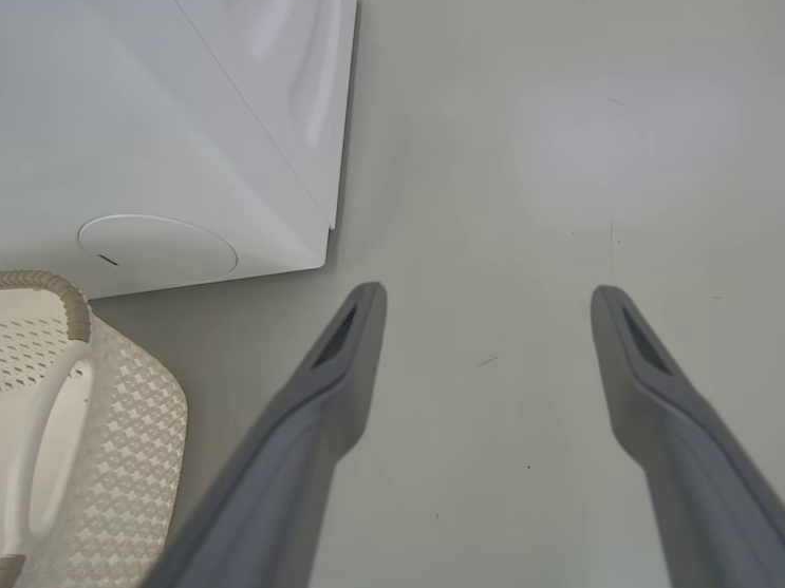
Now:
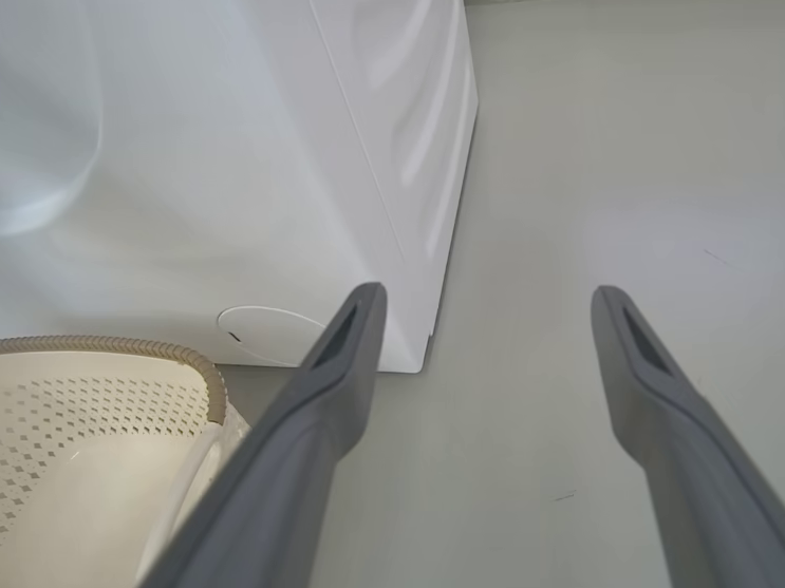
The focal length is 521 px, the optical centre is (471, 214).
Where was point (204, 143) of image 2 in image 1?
out of view
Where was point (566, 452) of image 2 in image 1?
[483, 313]
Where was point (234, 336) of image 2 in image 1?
[107, 259]
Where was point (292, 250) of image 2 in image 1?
[122, 138]
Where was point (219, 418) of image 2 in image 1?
[82, 335]
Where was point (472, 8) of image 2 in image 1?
out of view
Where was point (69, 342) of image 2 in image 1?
out of view
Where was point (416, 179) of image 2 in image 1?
[276, 54]
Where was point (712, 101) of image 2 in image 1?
out of view
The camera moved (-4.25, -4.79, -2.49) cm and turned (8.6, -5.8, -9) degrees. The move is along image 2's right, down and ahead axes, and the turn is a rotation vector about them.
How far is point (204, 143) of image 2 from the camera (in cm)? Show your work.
Match in image 1: out of view, so can't triangulate
Depth ~ 26.1 cm
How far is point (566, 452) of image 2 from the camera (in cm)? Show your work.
Match in image 1: (483, 313)
Lens distortion: small
With the camera's turn undone = (483, 313) rotated by (-8.6, 5.8, 9) degrees = (515, 403)
Shift in x = 515 - 566 = -51 px
Pixels from centre = 515 - 471 = 44 px
Depth = (focal length * move right - pixels from centre * move ahead) / shift = (521 * (-4.25) - 44 * (-2.49)) / (-51) = (-2214.25 - (-109.56)) / (-51) = -2104.69 / (-51) = 41.3 cm
